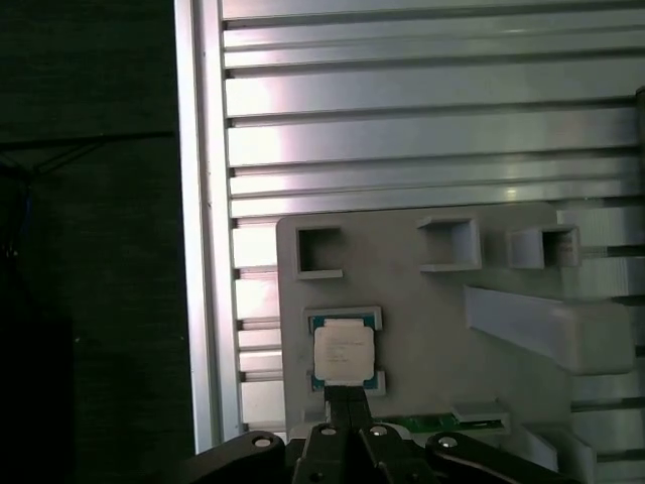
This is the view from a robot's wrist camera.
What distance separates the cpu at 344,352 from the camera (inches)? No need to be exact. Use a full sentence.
The cpu at 344,352 appears at a camera distance of 11 in.
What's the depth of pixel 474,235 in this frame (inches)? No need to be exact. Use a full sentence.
Pixel 474,235 sits 11 in from the camera.
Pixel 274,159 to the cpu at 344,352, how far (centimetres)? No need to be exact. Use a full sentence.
Pixel 274,159 and the cpu at 344,352 are 16 cm apart.
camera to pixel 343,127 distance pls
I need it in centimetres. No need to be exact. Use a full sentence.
In this image, the depth of pixel 343,127 is roughly 32 cm.
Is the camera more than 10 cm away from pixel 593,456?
Yes.
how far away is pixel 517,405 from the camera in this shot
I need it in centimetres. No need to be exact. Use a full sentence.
The camera sees pixel 517,405 at a depth of 30 cm.
